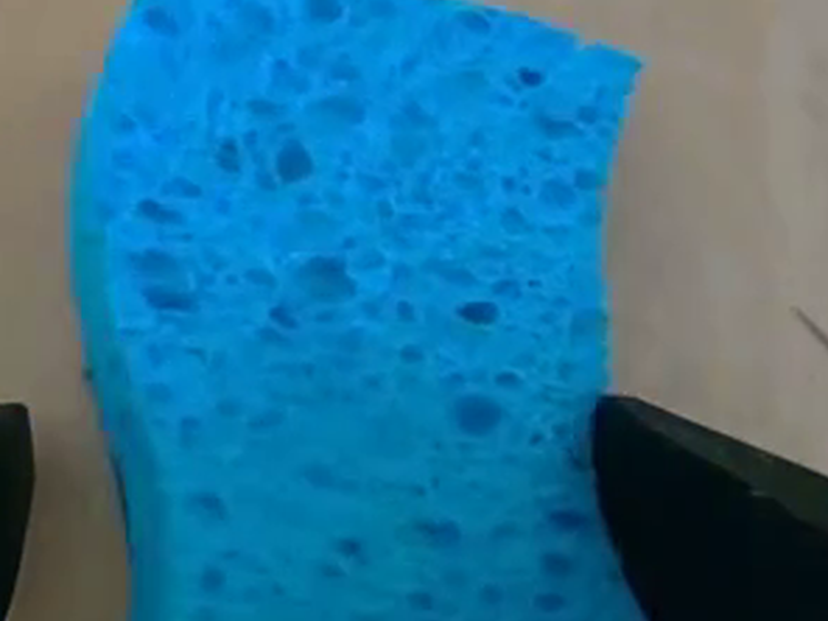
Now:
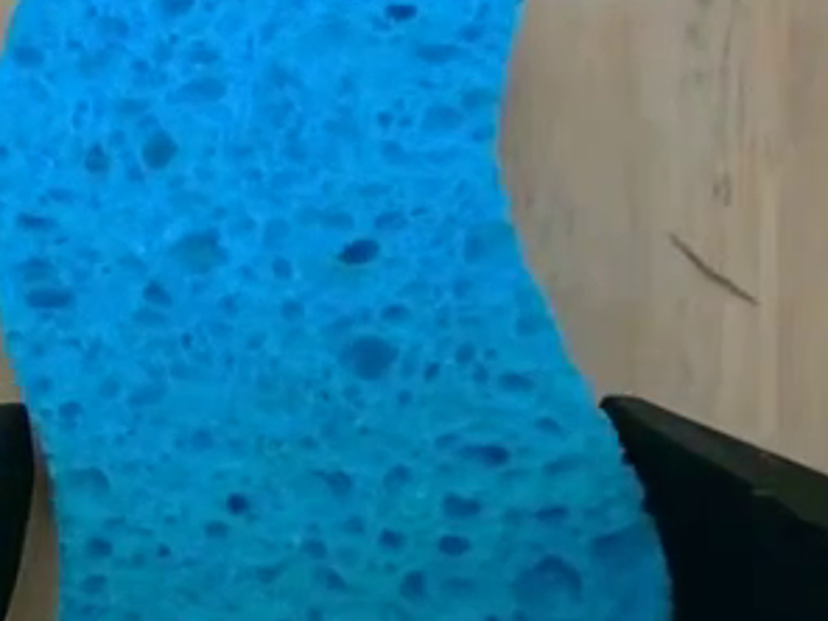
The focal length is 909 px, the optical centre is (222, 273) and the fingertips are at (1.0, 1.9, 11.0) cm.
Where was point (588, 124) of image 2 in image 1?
[709, 196]
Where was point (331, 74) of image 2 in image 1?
[464, 123]
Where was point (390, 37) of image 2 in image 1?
[518, 100]
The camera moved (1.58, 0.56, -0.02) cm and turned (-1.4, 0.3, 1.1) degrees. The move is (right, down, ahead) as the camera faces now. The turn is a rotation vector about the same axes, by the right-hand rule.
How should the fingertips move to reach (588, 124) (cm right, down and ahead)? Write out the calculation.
In image 1: (709, 196)
Lens distortion: small
Corrected for the turn = (709, 196) rotated by (1.4, -0.3, -1.1) degrees = (702, 165)
Parallax in x = 702 - 588 = 114 px
Pixels from centre = 702 - 222 = 480 px
Depth = (focal length * move right - pixels from centre * move ahead) / parallax = (909 * 1.58 - 480 * (-0.02)) / 114 = (1436.22 - (-9.6)) / 114 = 1445.82 / 114 = 12.7 cm
Right of the camera = (x - centre x) * depth / focal length = (588 - 222) * 12.7 / 909 = 5.1 cm
Down from the camera = (y - centre y) * depth / focal length = (124 - 273) * 12.7 / 909 = -2.1 cm
From the fingertips = (right, down, depth) - fingertips = (5.1, -2.1, 12.7) - (1.0, 1.9, 11.0) = (4.1, -4.0, 1.7) cm
Between the fingers? no
